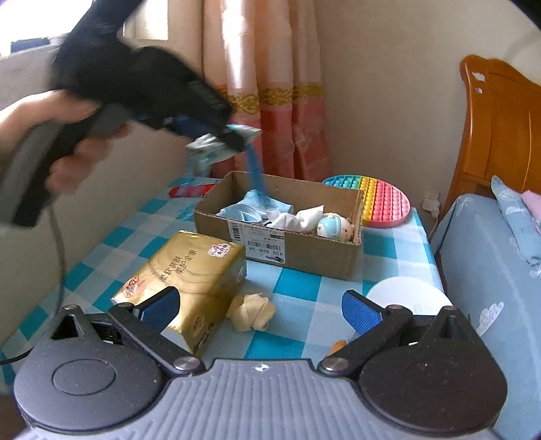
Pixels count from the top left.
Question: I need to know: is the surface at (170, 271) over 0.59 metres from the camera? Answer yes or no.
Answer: No.

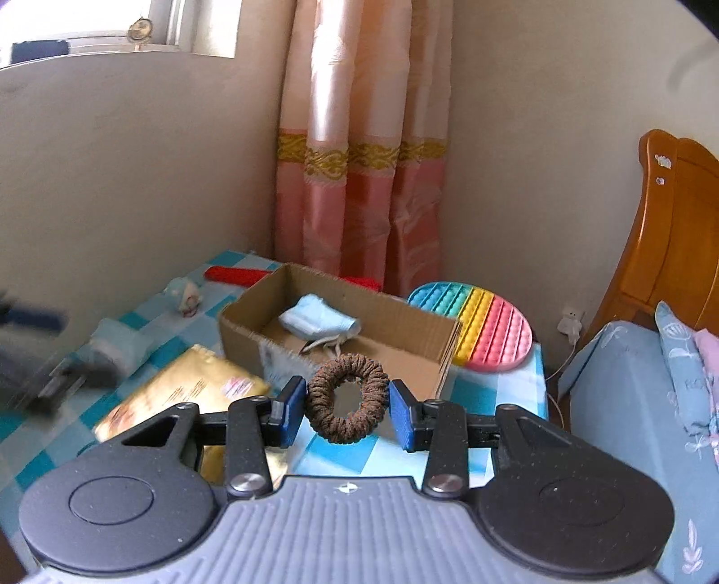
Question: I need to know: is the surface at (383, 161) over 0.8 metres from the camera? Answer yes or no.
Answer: No.

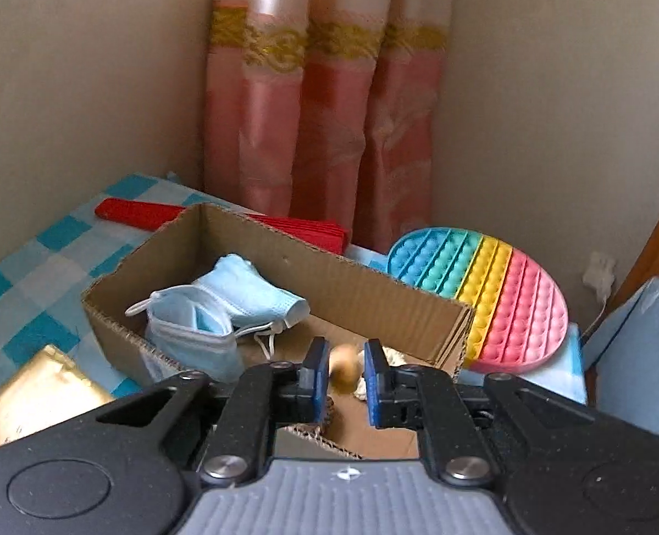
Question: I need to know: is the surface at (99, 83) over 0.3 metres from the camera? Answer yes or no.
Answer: Yes.

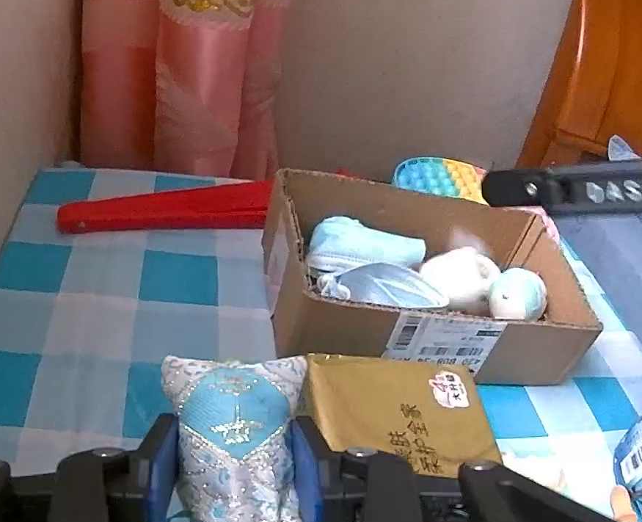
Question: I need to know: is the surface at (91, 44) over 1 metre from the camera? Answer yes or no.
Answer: No.

